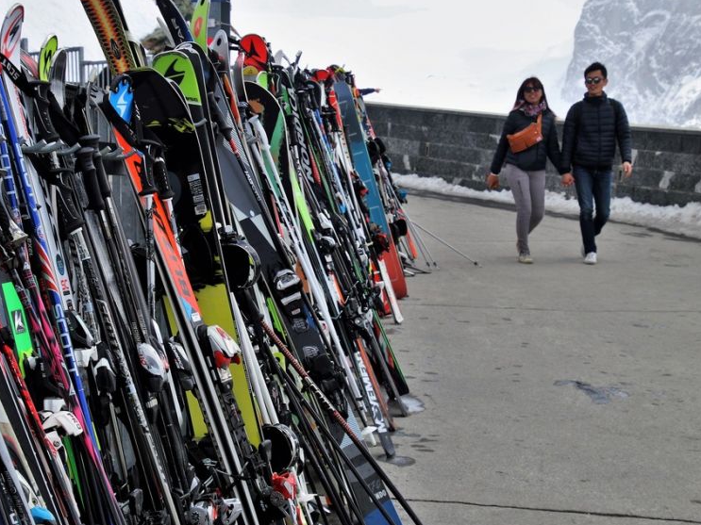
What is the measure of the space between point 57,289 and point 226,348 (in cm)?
66

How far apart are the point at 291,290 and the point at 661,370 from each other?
3191mm

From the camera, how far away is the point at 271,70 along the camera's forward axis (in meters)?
5.48

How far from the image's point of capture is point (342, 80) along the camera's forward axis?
8.10m

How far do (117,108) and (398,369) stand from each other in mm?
2827

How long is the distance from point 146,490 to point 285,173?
2.58 m

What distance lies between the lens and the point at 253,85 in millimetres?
4763

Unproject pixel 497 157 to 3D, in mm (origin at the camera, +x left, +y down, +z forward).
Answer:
(-1434, -1020, 9322)

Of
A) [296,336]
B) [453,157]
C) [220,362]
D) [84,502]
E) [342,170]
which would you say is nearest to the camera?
[84,502]

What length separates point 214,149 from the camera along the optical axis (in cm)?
314

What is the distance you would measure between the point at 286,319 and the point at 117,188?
3.60 feet

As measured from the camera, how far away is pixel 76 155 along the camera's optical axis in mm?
2272

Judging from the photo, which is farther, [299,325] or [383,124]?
[383,124]

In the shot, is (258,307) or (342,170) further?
(342,170)

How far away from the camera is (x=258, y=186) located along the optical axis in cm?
382

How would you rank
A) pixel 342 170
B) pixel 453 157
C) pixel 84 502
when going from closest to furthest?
pixel 84 502 → pixel 342 170 → pixel 453 157

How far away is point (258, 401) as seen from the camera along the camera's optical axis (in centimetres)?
292

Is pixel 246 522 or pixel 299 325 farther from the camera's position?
pixel 299 325

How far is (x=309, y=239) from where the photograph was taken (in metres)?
4.54

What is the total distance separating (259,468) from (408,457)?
1.76m

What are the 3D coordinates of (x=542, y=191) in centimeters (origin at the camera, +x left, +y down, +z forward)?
(-185, -68, 926)

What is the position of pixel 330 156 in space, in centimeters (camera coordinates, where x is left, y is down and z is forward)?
(13, -70, 636)

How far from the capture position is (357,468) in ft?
11.5
